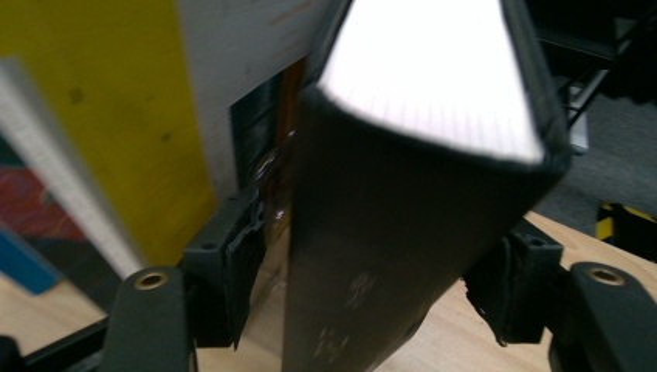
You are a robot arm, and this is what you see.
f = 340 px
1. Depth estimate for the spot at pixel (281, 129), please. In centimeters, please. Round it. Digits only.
17
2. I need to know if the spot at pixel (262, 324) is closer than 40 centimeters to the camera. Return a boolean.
true
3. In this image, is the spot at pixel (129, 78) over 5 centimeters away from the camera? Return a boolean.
true
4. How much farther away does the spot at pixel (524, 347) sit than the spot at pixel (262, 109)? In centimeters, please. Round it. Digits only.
10
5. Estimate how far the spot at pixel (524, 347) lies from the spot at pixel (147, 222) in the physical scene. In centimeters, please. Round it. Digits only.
26
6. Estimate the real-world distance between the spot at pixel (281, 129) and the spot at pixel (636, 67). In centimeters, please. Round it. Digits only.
217
